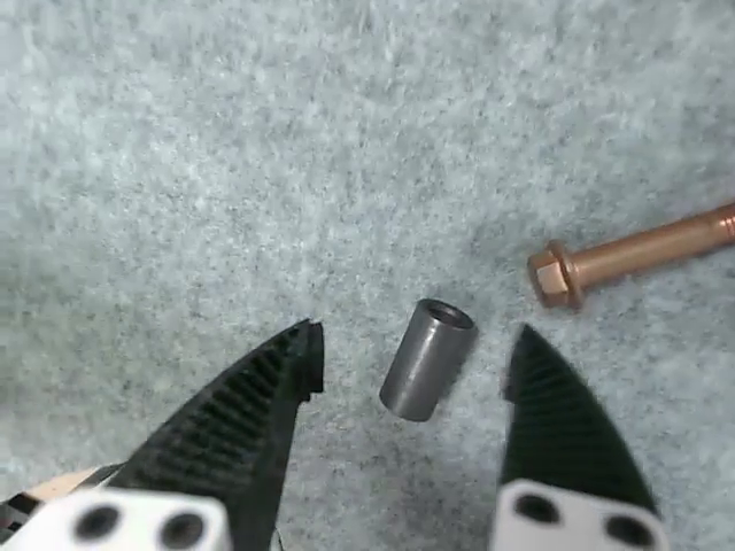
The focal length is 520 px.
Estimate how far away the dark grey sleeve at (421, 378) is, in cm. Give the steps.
Real span ≈ 3.7 cm
Edges: (405, 418), (453, 306)
Span in pixels = √((453 − 405)² + (418 − 306)²) = 122 px
Distance from the camera = focal length × real span ÷ span in pixels = 520 × 3.7 ÷ 122 = 15.8 cm
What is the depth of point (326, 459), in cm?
18.4
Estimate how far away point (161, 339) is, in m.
0.184
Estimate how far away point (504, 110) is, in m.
0.140
